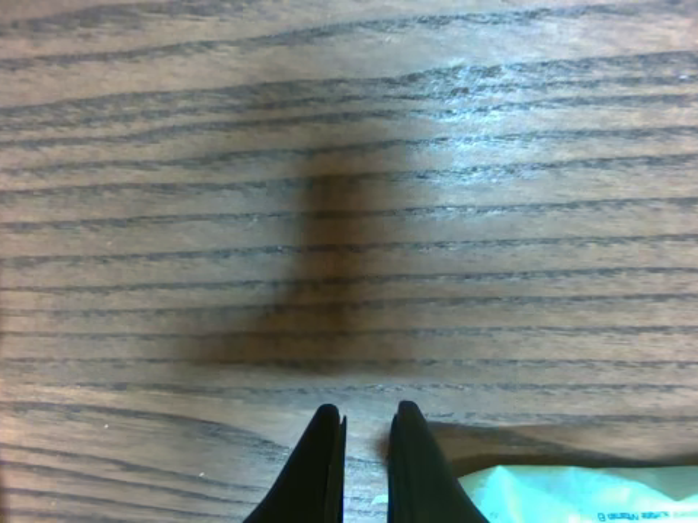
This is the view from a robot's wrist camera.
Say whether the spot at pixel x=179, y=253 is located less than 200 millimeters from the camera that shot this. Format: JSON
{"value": true}
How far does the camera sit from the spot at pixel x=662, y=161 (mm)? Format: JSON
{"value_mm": 101}
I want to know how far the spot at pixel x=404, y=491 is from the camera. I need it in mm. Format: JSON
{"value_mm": 60}
